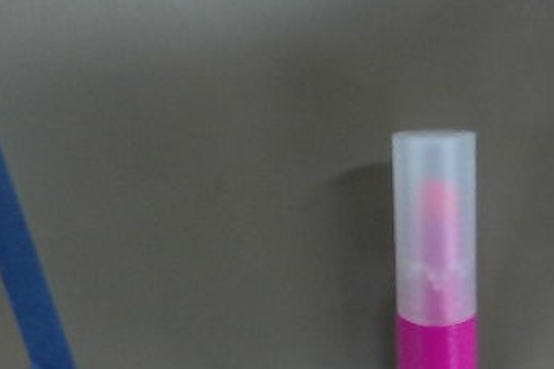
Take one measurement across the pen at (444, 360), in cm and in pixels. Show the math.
Physical span ≈ 1.5 cm
Edge pixels: (398, 361), (476, 360)
Apparent span = √((476 - 398)² + (361 - 360)²) = 78 px
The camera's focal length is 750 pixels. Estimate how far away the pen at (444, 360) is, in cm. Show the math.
Distance from the camera = focal length × physical span / apparent span = 750 × 1.5 / 78 = 14.4 cm
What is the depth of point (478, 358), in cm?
16.8
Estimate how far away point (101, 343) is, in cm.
17.5
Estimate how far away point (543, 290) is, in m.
0.165
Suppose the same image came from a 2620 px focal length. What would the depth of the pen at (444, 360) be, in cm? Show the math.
Distance from the camera = focal length × physical span / apparent span = 2620 × 1.5 / 78 = 50.4 cm
